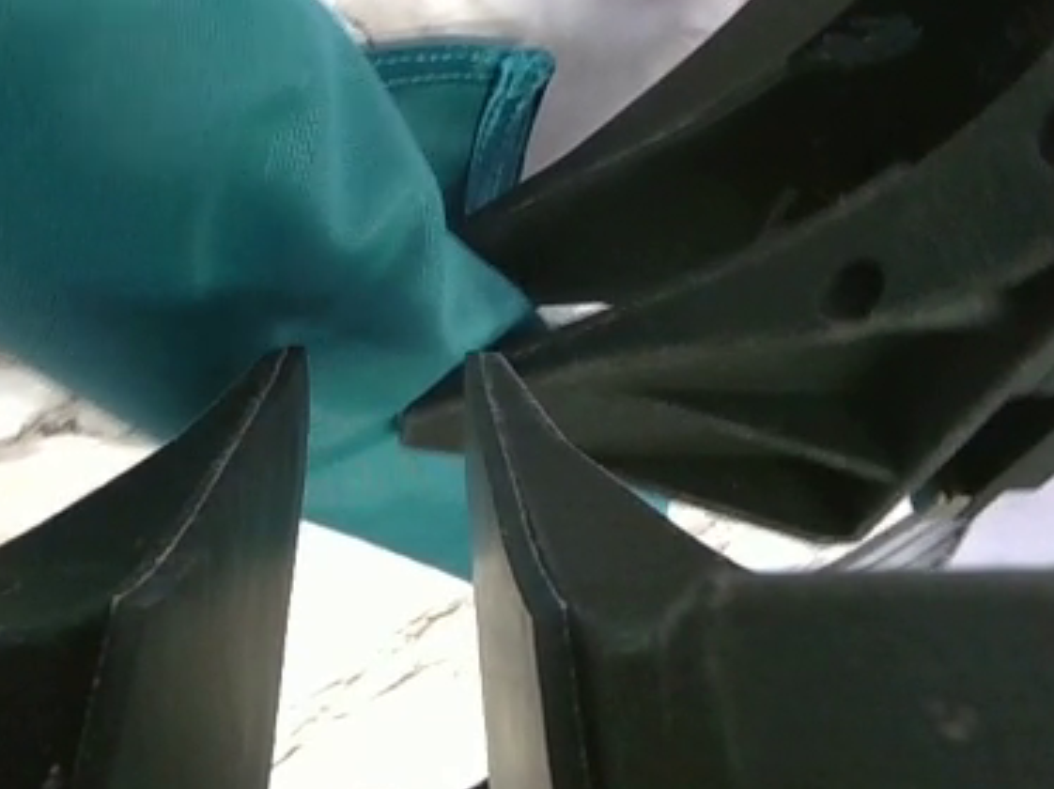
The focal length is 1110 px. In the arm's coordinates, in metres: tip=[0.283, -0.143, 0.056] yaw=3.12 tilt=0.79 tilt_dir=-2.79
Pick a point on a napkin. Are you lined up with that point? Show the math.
Napkin: at (57, 108)
Going straight down, the gripper lands at: (335, 336)
Offset right in the image ≈ -0.029 m
Offset up in the image ≈ 0.044 m
Image right, in the arm's axes = (cos(yaw), sin(yaw)) = (cos(3.12), sin(3.12)) = (-1.000, 0.022)
Image up, in the arm's axes = (-sin(yaw), cos(yaw)) = (-0.022, -1.000)
Move = offset right * image right + offset up * image up = -0.029 * (-1.000, 0.022) + 0.044 * (-0.022, -1.000) = (0.028, -0.045) m
Target = tip + move = (0.283, -0.143) + (0.028, -0.045) = (0.311, -0.188) m
Length of the move = sqrt(0.028^2 + (-0.045)^2) = 0.053 m
Lined up (within 0.02 m)? 0.053 >= 0.02, so no
